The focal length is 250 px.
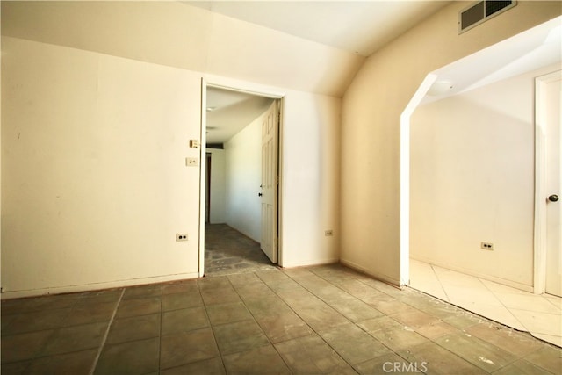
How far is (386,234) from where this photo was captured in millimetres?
2701

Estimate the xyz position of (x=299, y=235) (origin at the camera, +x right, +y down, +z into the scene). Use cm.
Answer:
(25, 63, 325)

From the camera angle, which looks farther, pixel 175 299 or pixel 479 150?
pixel 479 150

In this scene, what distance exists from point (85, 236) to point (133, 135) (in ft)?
3.50

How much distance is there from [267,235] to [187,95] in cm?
214

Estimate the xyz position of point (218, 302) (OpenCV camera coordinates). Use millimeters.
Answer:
(-546, 1000, 2150)

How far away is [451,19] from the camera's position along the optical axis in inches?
82.0

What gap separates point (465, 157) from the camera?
10.1 ft

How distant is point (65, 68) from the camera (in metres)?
2.29

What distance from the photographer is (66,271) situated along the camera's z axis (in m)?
2.29

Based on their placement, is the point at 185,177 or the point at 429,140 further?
the point at 429,140

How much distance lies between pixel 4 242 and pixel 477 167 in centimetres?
486

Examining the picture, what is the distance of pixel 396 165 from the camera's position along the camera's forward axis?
8.61 ft

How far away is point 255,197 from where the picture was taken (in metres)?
4.99

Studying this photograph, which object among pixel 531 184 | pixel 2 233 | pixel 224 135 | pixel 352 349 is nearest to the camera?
pixel 352 349

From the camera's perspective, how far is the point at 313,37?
2.61 meters

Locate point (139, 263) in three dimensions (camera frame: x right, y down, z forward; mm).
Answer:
(-1447, 780, 2523)

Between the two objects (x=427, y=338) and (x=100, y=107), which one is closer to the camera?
(x=427, y=338)

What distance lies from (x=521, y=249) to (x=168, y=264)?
3712 millimetres

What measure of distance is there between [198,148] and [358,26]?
6.79 ft

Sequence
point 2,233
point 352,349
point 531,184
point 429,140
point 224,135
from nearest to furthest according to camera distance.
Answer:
point 352,349 → point 2,233 → point 531,184 → point 429,140 → point 224,135

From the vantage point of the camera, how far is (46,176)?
2.24 meters

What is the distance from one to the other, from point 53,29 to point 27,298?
2360 millimetres
